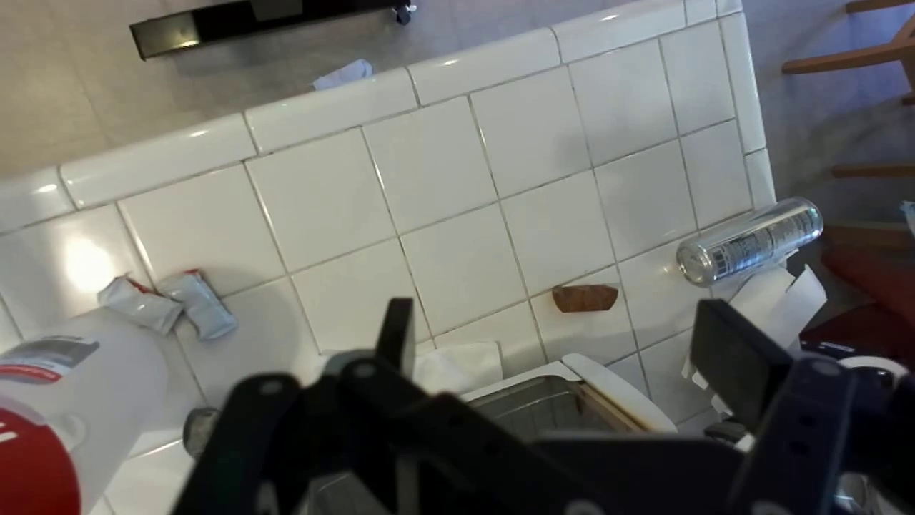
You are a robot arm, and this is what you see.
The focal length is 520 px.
real length of the silver can at [750, 239]?
A) 0.053 metres
B) 0.093 metres
C) 0.162 metres

C

Can you estimate how wide the silver can at [750, 239] actually is?
A) 0.558 metres
B) 0.063 metres
C) 0.269 metres
D) 0.130 metres

B

Distance between the silver can at [750, 239] and the small brown faceted block at [585, 297] please
A) 0.189 metres
B) 0.043 metres
C) 0.090 metres
D) 0.020 metres

A

Depth estimate for the small brown faceted block at [585, 297], please.
A) 0.954 metres
B) 0.564 metres
C) 2.732 metres
D) 1.614 metres

B

